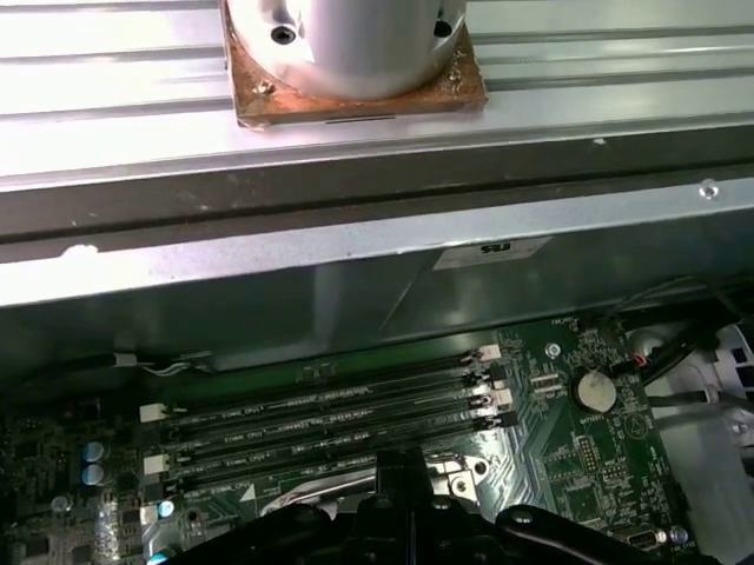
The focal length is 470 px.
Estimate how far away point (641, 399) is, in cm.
23.6
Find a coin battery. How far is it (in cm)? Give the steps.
Position in the image: (593, 391)
Opposite edges: (578, 376), (610, 408)
Apparent size = √((610 - 578)² + (408 - 376)²) = 45 px
True size ≈ 2.1 cm
Depth = focal length · true size / apparent size = 470 · 2.1 / 45 = 21.9 cm
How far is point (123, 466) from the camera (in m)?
0.20
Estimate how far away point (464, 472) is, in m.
0.21
